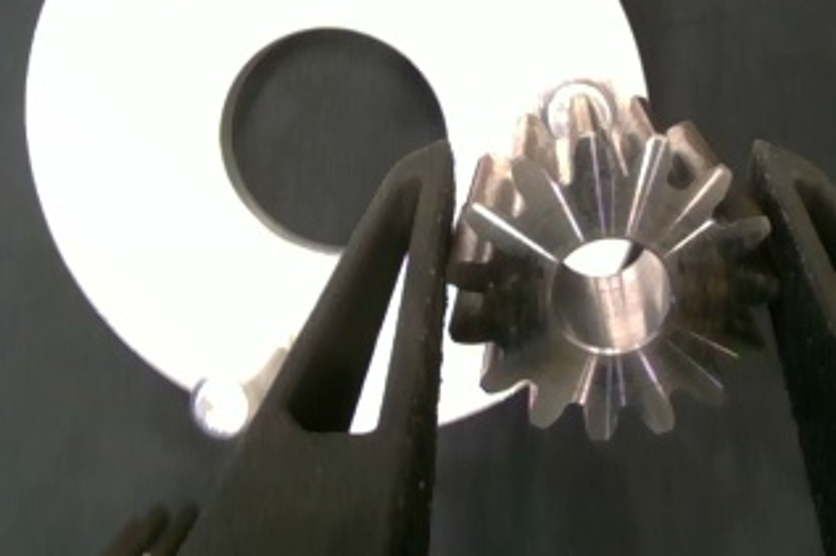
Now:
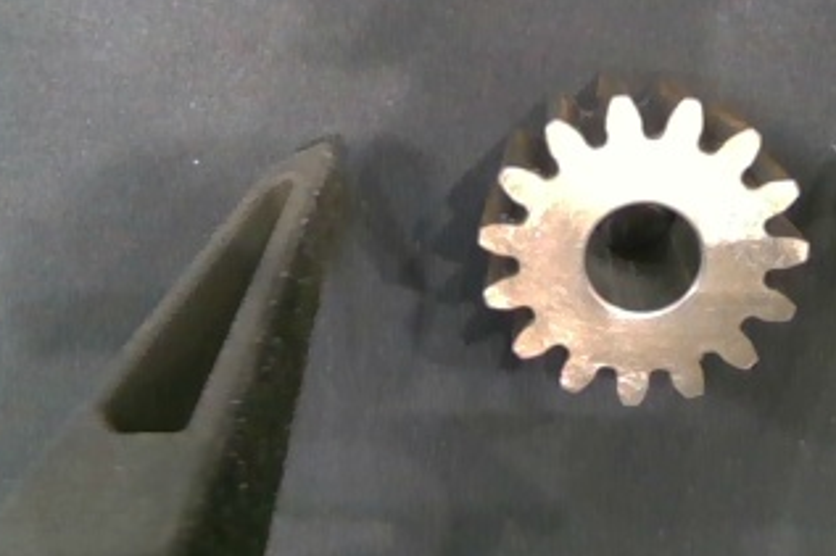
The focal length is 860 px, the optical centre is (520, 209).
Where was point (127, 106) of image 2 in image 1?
out of view
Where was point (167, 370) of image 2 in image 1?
on the gripper
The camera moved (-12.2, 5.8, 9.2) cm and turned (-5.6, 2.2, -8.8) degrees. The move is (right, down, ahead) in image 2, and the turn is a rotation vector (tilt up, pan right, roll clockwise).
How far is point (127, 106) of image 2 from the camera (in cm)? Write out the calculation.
Same point in image 1: out of view, so can't triangulate
Depth ~ 12.8 cm
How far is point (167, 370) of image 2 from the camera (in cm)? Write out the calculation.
Same point in image 1: it moves with the camera, so can't triangulate
Depth ~ 8.8 cm
